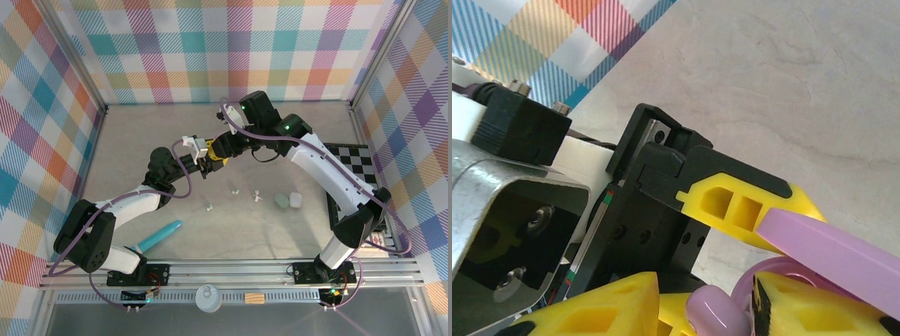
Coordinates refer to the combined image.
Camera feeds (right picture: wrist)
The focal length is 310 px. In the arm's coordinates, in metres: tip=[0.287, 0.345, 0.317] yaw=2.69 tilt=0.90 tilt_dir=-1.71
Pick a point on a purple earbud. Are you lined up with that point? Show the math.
Purple earbud: pixel (716, 327)
Spot straight below the gripper: (704, 288)
Error right in the picture: about 0.005 m
Error up in the picture: about -0.010 m
Picture right, in the arm's axes = (cos(yaw), sin(yaw)) = (cos(2.69), sin(2.69)) = (-0.900, 0.436)
Picture up, in the arm's axes = (-sin(yaw), cos(yaw)) = (-0.436, -0.900)
Move = error right * picture right + error up * picture up = 0.005 * (-0.900, 0.436) + (-0.010) * (-0.436, -0.900) = (0.000, 0.011) m
New position = tip + move = (0.287, 0.345) + (0.000, 0.011) = (0.287, 0.356) m
Length of the move = sqrt(0.000^2 + 0.011^2) = 0.011 m
Lined up (within 0.02 m)? 0.011 < 0.02, so yes
